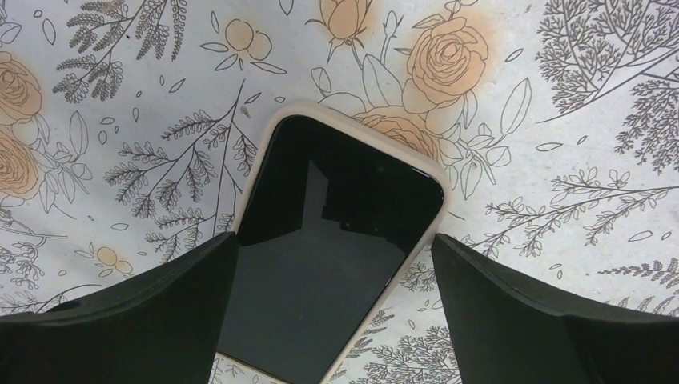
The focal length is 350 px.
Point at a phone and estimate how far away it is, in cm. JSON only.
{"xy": [340, 211], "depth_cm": 14.0}
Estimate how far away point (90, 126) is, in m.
0.147
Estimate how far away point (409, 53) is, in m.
0.120
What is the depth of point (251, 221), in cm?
14.7
